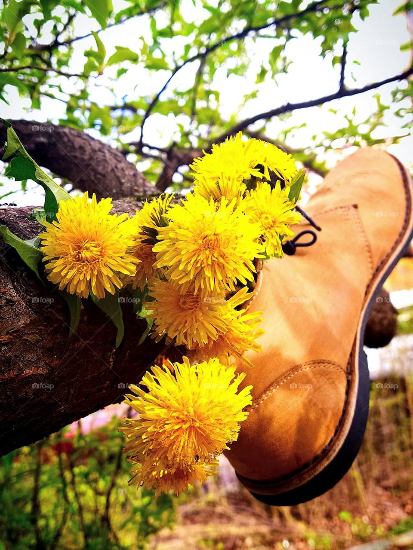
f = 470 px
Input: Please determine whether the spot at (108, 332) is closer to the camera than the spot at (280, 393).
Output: yes
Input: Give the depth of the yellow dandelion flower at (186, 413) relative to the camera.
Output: about 15.1 centimeters
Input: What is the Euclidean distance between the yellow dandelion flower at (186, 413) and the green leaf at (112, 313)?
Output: about 4.7 centimeters
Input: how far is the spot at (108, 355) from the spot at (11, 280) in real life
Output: about 4.7 centimeters
